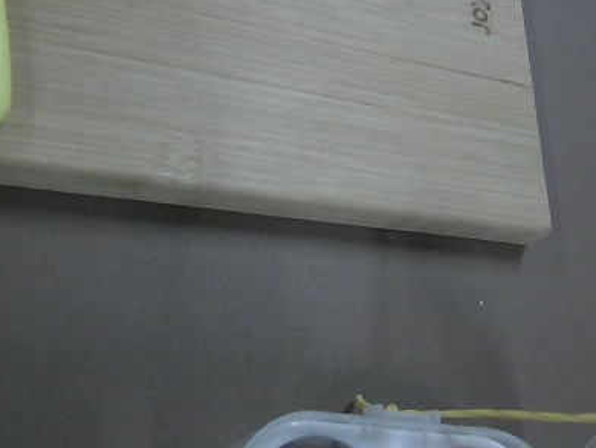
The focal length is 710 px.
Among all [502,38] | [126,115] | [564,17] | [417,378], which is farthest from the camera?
[564,17]

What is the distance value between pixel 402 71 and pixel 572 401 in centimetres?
14.1

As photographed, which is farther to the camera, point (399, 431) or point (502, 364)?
point (502, 364)

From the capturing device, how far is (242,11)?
9.89 inches

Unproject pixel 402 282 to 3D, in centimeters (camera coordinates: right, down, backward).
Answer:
(3.8, 2.1, -25.7)

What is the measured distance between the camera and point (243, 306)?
0.235m

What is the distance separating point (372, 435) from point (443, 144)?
114 millimetres

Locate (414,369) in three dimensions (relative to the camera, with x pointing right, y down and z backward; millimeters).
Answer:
(41, 51, -248)

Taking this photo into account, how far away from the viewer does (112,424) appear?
0.211 m

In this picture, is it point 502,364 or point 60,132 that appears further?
point 502,364

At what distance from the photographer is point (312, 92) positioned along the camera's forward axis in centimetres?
25.0

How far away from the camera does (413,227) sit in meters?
0.257

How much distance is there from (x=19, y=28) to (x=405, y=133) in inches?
5.22

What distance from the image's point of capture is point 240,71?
0.798 feet

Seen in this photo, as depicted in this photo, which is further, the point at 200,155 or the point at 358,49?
the point at 358,49

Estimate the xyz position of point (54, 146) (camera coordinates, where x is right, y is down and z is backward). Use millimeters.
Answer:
(-71, -23, -214)

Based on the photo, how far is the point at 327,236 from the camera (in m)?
0.253

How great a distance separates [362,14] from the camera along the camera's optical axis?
0.270 metres

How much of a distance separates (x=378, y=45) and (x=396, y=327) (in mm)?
106

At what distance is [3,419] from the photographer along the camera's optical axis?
0.202 m

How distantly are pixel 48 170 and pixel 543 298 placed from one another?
18.6 centimetres

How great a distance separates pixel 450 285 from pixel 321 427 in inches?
3.49

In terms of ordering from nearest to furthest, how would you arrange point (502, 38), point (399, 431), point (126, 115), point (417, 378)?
point (399, 431), point (126, 115), point (417, 378), point (502, 38)
